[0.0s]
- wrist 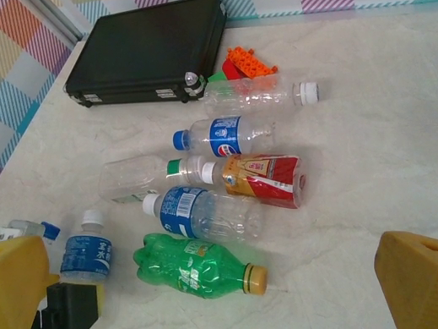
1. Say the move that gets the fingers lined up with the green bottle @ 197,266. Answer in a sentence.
Lining the jaws up with the green bottle @ 197,266 requires a translation of 1.2 cm left and 23.0 cm down.
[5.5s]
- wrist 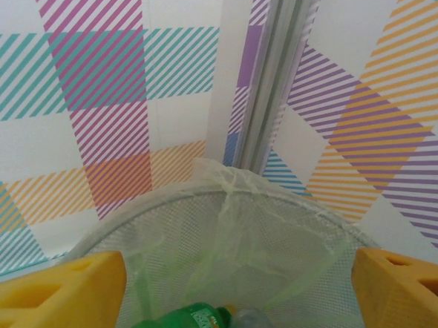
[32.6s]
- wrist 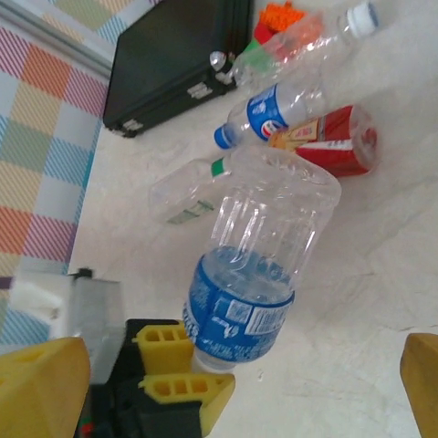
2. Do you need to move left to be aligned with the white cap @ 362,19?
Nope.
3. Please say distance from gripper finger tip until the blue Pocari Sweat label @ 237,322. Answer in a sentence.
Distance from the claw tips to the blue Pocari Sweat label @ 237,322 is estimated at 10.8 cm.
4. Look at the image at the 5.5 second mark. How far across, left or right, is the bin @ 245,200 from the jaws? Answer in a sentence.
The TCP must translate sideways to align with the bin @ 245,200, by 0.7 cm right.
